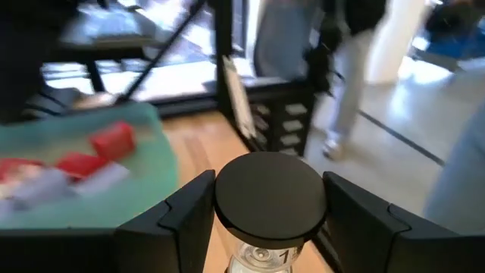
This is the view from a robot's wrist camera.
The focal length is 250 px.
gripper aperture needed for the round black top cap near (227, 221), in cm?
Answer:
4.2 cm.
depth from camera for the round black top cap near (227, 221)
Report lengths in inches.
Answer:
3.4 in.
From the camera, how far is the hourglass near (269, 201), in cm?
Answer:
9.2 cm.
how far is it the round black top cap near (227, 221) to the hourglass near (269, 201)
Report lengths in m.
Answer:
0.017 m.
